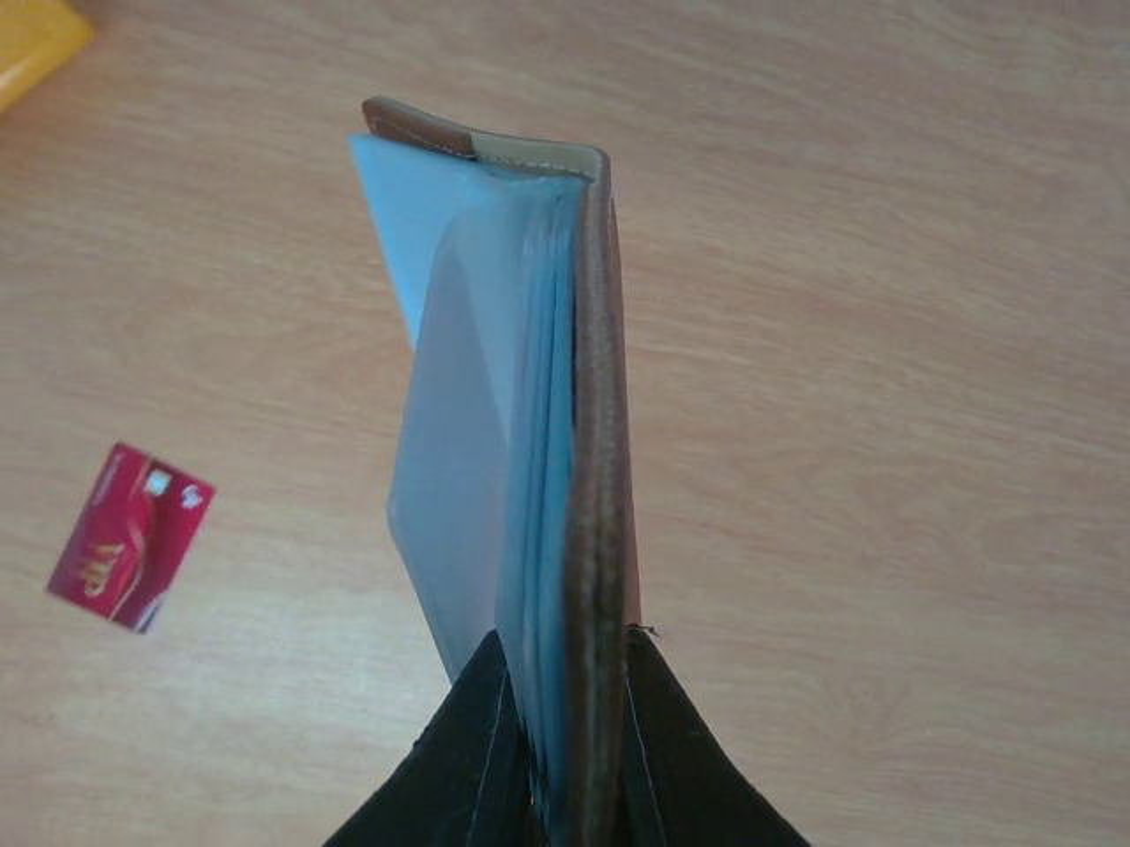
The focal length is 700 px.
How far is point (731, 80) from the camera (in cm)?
34.1
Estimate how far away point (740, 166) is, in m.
0.34
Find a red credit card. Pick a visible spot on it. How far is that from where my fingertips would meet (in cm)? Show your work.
Where the fingertips would meet: at (564, 664), depth ≈ 9.5 cm
Red credit card: at (143, 512), depth ≈ 34.2 cm
Forward = object depth − fingertip depth = 34.2 − 9.5 = 24.7 cm
Right of the fingertips ≈ -20.7 cm
Down from the fingertips ≈ 1.3 cm
Total distance = √(forward² + right² + down²) = √(24.7² + (-20.7)² + 1.3²) = 32.3 cm
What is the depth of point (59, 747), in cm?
34.9
